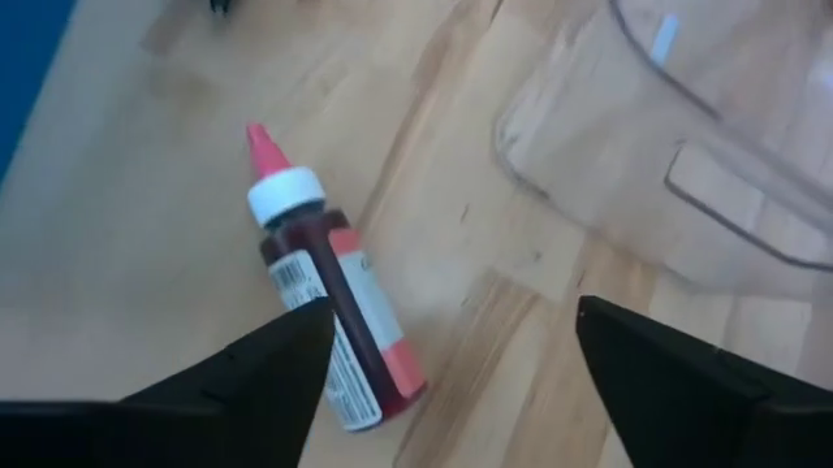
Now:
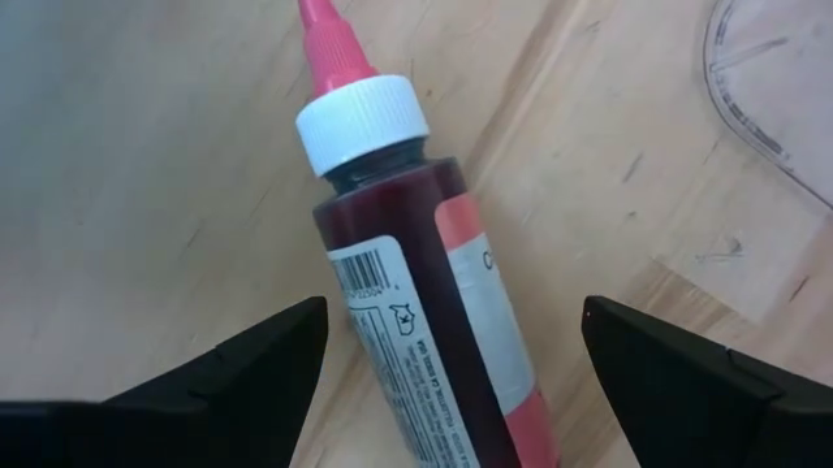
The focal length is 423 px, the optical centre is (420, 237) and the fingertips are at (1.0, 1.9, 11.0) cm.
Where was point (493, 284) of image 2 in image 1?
[369, 279]
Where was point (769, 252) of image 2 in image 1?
[558, 258]
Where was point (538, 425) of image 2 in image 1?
[405, 361]
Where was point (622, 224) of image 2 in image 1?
[463, 245]
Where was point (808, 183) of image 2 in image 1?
[570, 214]
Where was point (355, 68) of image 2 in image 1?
[281, 165]
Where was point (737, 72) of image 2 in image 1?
[515, 154]
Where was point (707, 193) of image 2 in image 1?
[512, 223]
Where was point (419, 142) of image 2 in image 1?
[318, 201]
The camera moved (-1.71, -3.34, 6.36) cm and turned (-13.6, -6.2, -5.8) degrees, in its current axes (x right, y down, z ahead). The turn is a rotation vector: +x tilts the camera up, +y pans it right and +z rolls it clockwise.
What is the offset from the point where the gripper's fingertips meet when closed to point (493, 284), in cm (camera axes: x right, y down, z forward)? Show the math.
Same point in image 1: (369, 279)
Lens distortion: small
Without the rotation = (369, 279) rotated by (13.6, 6.2, 5.8) degrees = (416, 175)
Shift in y = 175 − 284 = -109 px
Pixels from centre = 175 − 237 = -62 px
Depth = (focal length × move down − pixels from centre × move ahead) ÷ shift = (423 × (-3.34) − (-62) × 6.36) ÷ (-109) = (-1412.82 − (-394.32)) ÷ (-109) = -1018.5 ÷ (-109) = 9.3 cm
Right of the camera = (x − centre x) × depth ÷ focal length = (493 − 420) × 9.3 ÷ 423 = 1.6 cm
Down from the camera = (y − centre y) × depth ÷ focal length = (284 − 237) × 9.3 ÷ 423 = 1.0 cm
Offset = (right, down, depth) − fingertips = (1.6, 1.0, 9.3) − (1.0, 1.9, 11.0) = (0.6, -0.9, -1.7) cm
Between the fingers? maybe
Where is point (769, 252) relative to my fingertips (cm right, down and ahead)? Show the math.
Same point in image 1: (558, 258)
Lens distortion: small
Without the rotation = (558, 258) rotated by (13.6, 6.2, 5.8) degrees = (615, 173)
Shift in x = 615 − 769 = -154 px
Pixels from centre = 615 − 420 = 195 px
Depth = (focal length × move right − pixels from centre × move ahead) ÷ shift = (423 × (-1.71) − 195 × 6.36) ÷ (-154) = (-723.33 − 1240.2) ÷ (-154) = -1963.53 ÷ (-154) = 12.8 cm
Right of the camera ≈ 10.8 cm
Down from the camera ≈ 0.5 cm
Offset = (right, down, depth) − fingertips = (10.8, 0.5, 12.8) − (1.0, 1.9, 11.0) = (9.8, -1.4, 1.8) cm
Between the fingers? no
